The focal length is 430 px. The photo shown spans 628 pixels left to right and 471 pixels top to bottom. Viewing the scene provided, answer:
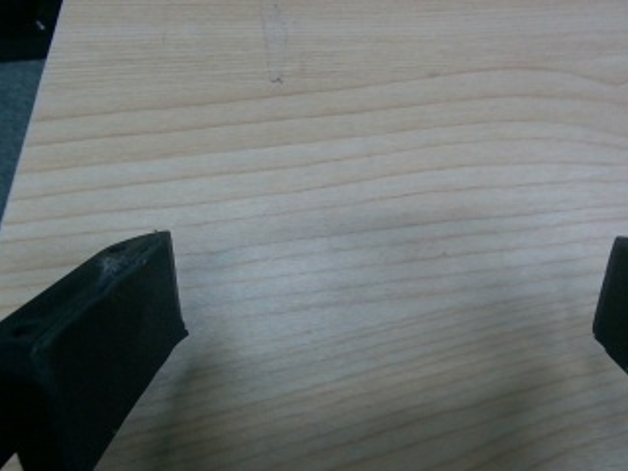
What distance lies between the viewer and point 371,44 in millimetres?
158

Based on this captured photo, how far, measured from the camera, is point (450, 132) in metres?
0.136

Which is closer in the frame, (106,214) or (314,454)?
(314,454)

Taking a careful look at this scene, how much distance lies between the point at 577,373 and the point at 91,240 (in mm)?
133

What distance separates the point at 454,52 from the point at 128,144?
11.9cm

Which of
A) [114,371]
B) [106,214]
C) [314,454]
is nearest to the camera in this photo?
[114,371]

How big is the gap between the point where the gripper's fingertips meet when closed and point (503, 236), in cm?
3.6

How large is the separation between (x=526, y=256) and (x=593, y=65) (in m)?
0.088

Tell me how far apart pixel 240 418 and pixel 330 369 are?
0.023 metres

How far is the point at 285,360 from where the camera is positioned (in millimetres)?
105

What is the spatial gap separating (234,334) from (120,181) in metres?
0.061

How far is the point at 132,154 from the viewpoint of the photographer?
0.138m

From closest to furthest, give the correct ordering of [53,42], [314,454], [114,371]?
[114,371], [314,454], [53,42]

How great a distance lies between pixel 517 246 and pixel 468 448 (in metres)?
0.055

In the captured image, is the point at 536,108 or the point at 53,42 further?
the point at 53,42

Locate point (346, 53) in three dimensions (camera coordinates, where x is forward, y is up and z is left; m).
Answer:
(0.156, 0.067, -0.012)

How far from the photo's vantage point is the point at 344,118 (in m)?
0.141

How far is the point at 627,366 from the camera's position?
0.256 ft

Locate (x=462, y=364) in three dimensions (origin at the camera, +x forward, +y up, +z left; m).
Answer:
(0.102, -0.032, -0.036)

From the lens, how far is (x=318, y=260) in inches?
4.62

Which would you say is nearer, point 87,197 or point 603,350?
point 603,350

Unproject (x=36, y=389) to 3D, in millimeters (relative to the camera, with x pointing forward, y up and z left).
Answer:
(58, -20, 36)

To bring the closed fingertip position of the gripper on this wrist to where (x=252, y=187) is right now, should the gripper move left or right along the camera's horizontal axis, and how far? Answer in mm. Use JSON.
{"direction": "left", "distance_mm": 37}

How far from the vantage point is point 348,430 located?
0.316 feet

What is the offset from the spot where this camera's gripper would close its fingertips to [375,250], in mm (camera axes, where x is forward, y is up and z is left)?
(5, 3, 1)

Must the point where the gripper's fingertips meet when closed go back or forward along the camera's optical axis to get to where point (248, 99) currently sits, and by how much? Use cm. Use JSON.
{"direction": "forward", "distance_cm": 3.5}

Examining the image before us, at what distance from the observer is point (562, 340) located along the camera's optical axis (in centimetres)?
10.2
